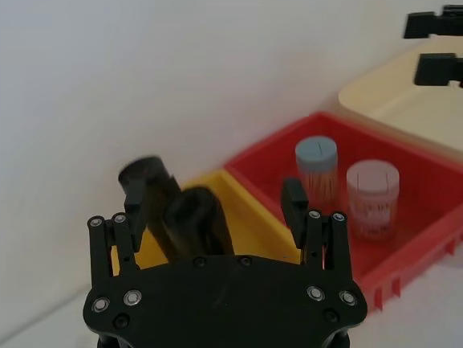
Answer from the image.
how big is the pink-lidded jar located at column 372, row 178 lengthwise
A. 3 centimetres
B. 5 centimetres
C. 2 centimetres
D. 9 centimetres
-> D
